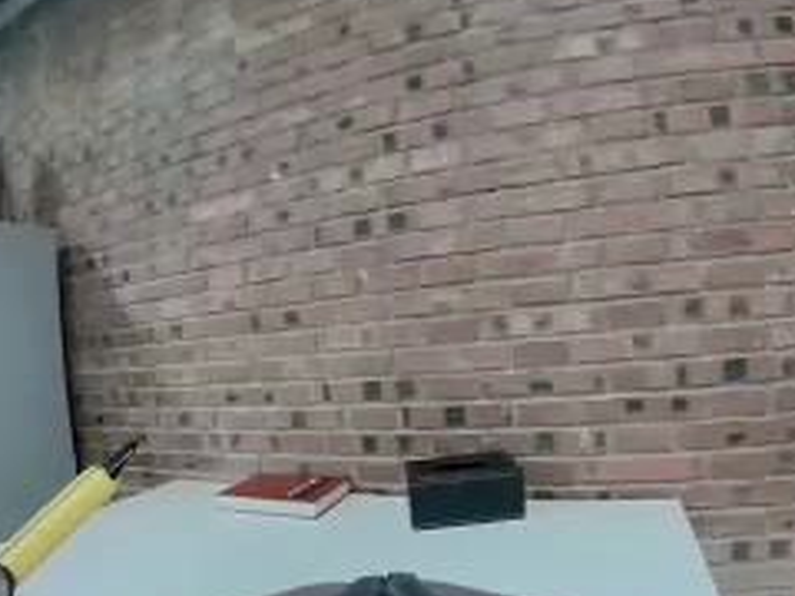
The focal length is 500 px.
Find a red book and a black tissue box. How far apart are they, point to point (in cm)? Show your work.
Red book: at (266, 495), depth ≈ 97.1 cm
Black tissue box: at (448, 488), depth ≈ 81.3 cm
Offset across the image ≈ 35.7 cm
Depth offset = 97.1 − 81.3 = 15.8 cm
Distance = √(offset across the image² + depth offset²) = √(35.7² + 15.8²) = 39.0 cm
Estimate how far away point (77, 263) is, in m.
1.37
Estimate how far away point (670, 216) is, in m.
0.82
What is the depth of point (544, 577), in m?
0.61
